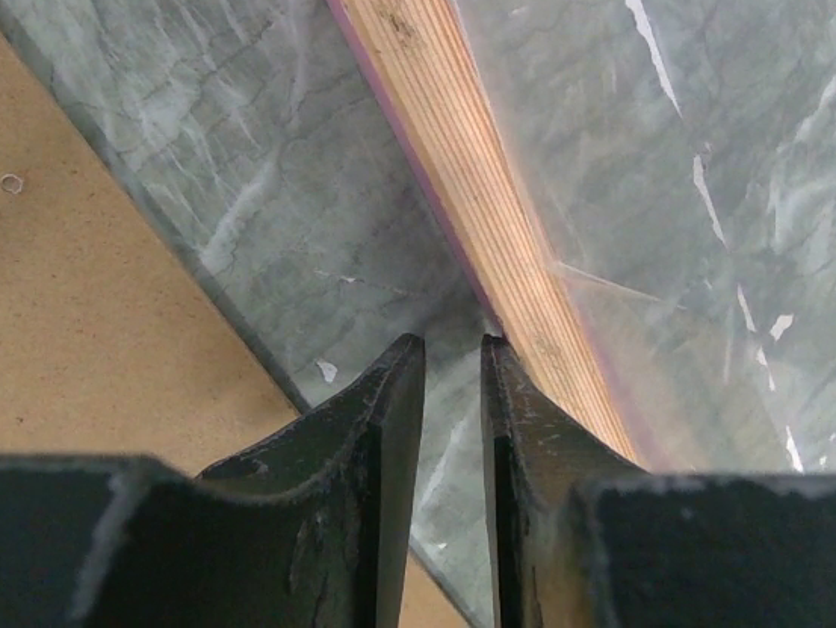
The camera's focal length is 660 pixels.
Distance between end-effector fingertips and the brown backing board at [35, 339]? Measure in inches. Distance is 3.2 inches.
